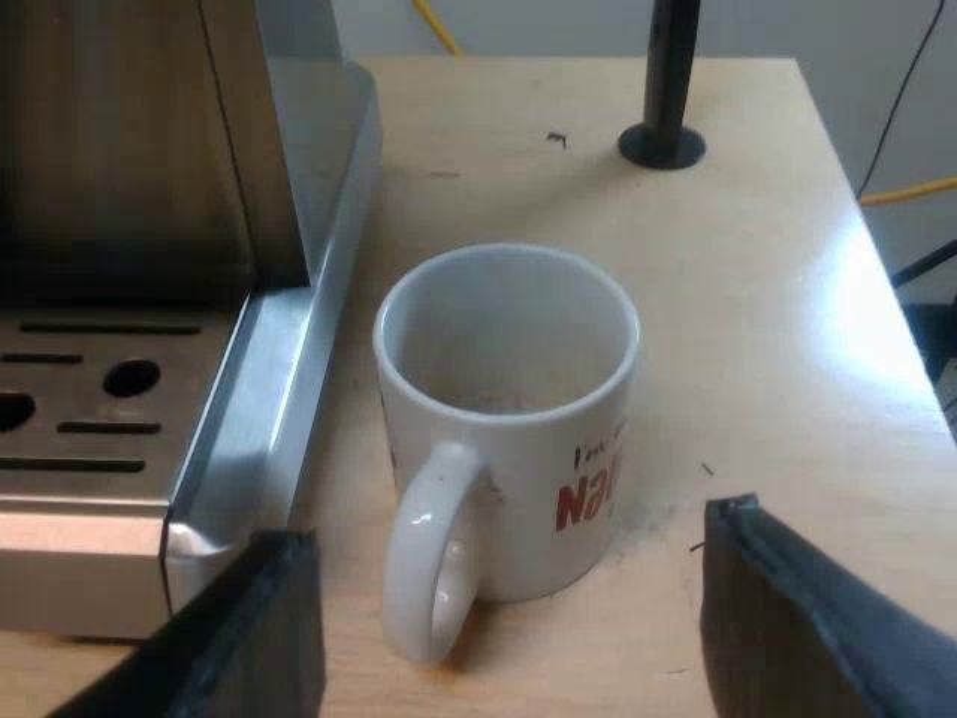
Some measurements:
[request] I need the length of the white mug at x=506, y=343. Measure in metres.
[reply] 0.120 metres
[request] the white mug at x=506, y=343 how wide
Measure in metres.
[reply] 0.071 metres
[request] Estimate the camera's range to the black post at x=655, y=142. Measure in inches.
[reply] 20.0 inches
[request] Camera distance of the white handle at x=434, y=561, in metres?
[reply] 0.241 metres
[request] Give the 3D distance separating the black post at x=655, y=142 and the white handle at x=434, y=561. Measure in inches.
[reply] 13.3 inches
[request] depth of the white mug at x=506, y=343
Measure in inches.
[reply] 12.9 inches
